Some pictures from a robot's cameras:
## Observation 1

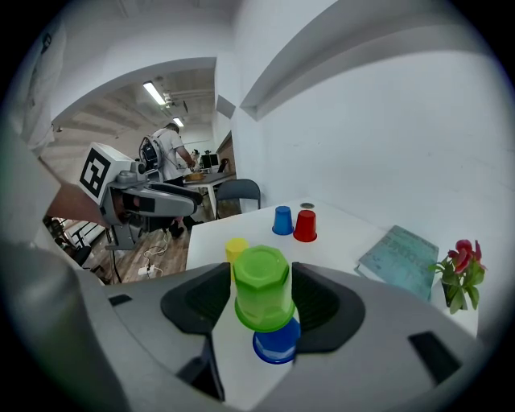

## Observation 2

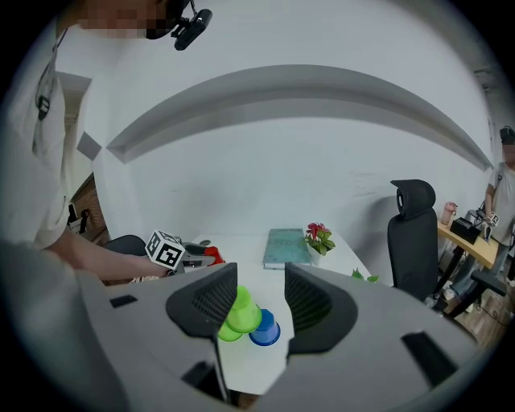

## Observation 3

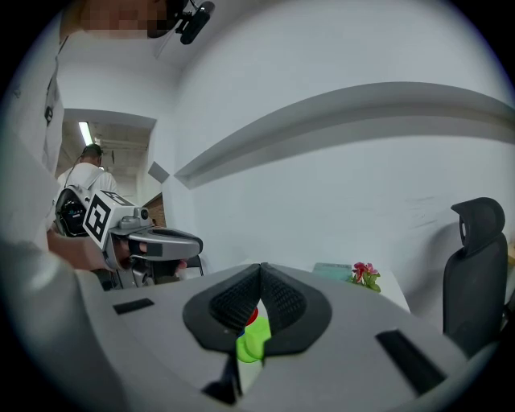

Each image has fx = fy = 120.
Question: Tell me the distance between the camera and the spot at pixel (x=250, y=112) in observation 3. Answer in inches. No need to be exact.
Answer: 19 inches.

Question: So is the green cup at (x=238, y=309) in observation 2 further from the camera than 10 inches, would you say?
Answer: No.

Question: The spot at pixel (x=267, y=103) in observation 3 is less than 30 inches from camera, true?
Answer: Yes.

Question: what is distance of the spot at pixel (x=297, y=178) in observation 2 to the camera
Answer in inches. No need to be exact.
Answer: 22 inches.

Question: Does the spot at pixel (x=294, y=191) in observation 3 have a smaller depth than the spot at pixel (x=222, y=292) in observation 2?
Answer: No.

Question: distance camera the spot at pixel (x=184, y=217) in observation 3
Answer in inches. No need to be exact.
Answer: 43 inches.

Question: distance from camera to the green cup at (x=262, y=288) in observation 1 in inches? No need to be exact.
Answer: 3 inches.

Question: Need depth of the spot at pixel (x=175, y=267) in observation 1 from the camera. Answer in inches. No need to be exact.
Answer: 48 inches.

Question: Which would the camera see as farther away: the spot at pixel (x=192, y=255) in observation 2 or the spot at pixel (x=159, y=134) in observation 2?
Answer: The spot at pixel (x=159, y=134) in observation 2.

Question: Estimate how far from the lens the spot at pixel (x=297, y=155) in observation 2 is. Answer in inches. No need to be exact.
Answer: 20 inches.

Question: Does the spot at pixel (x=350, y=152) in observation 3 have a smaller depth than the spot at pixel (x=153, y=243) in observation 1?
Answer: Yes.

